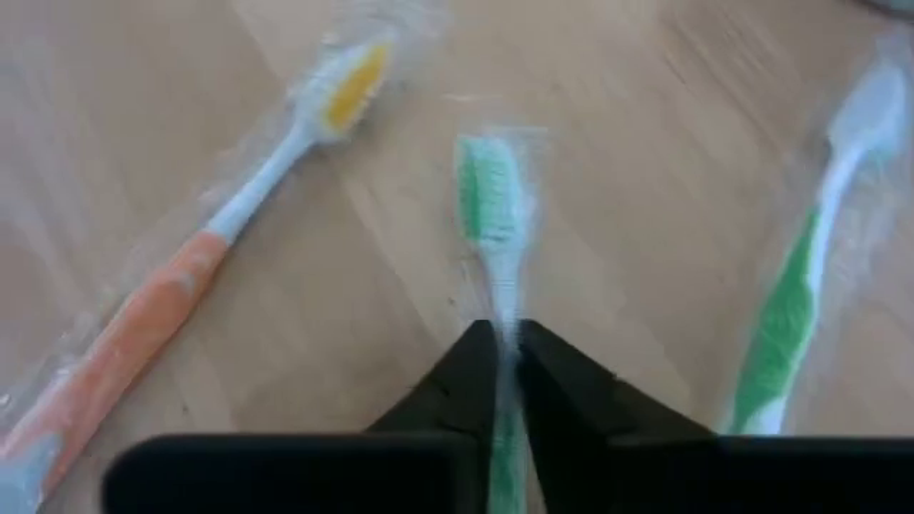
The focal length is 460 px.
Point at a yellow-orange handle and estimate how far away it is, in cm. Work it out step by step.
Position in the image: (64, 416)
Opposite edges: (98, 337), (141, 371)
Size in pixels = √((141 − 98)² + (371 − 337)²) = 55 px
Real size ≈ 1.1 cm
Distance = focal length × real size ÷ size in pixels = 460 × 1.1 ÷ 55 = 9.2 cm
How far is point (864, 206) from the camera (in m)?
0.118
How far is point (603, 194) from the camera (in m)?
0.115
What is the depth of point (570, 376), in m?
0.075
